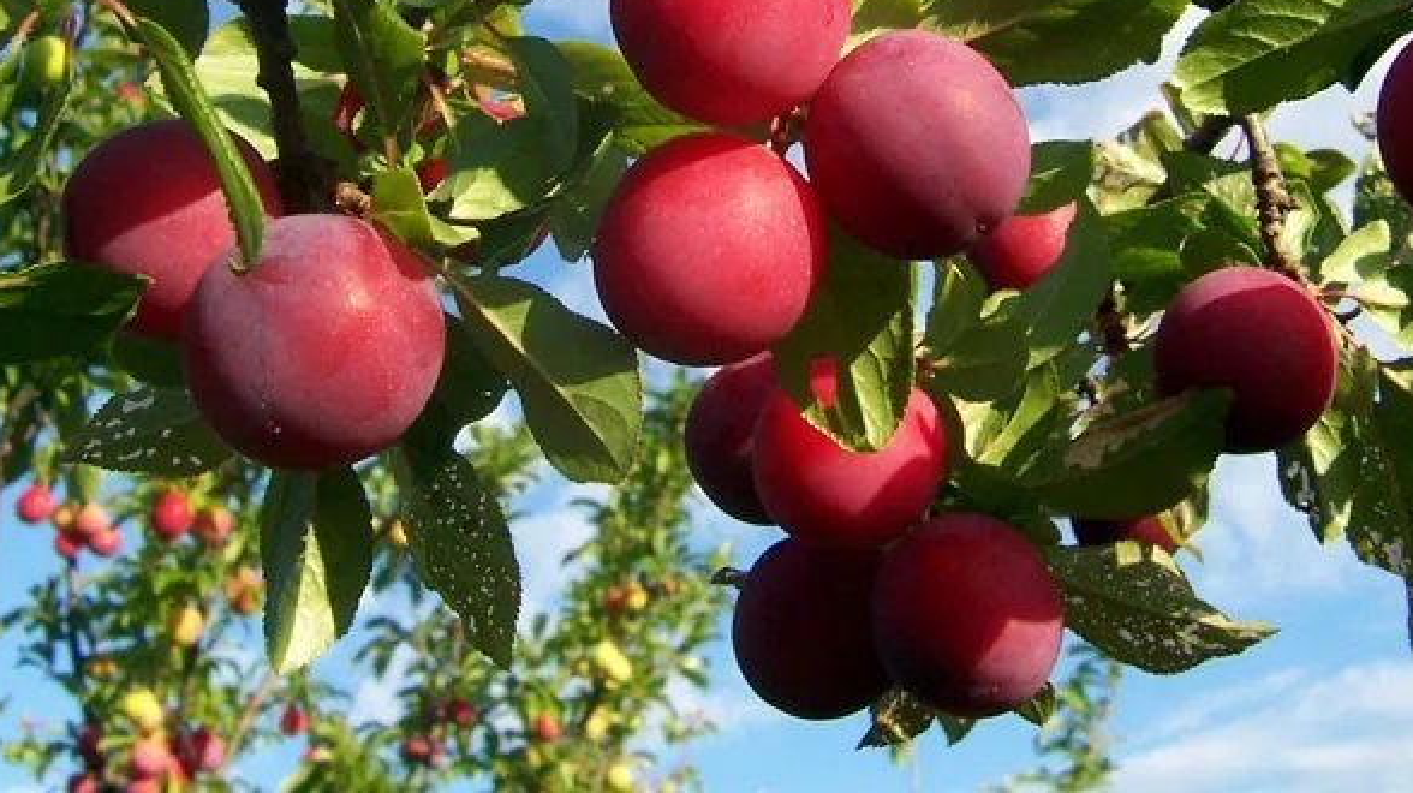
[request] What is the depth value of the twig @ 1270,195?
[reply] 60.0 cm
